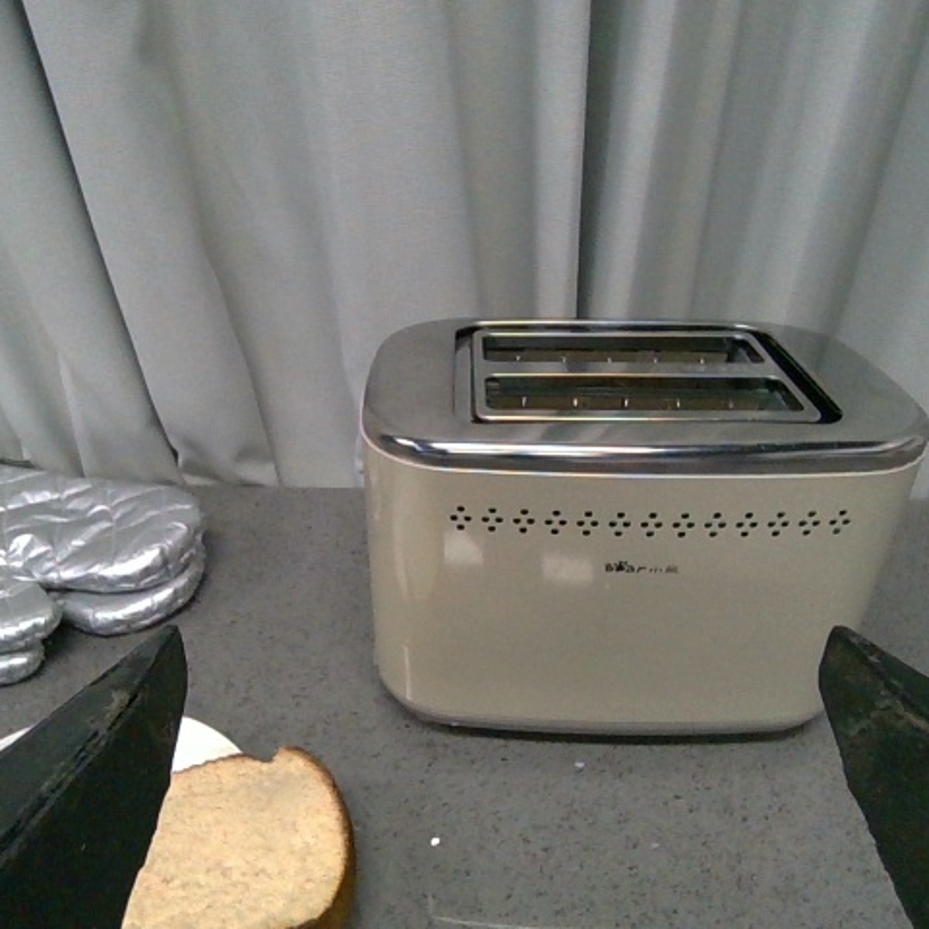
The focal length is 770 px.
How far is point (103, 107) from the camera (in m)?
0.474
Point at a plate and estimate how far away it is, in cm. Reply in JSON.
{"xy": [202, 744], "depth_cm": 39.4}
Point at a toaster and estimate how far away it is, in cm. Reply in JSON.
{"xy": [631, 517], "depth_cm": 32.7}
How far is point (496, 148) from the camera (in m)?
0.514
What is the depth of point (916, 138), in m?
0.522
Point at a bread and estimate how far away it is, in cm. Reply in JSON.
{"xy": [254, 842], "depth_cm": 32.9}
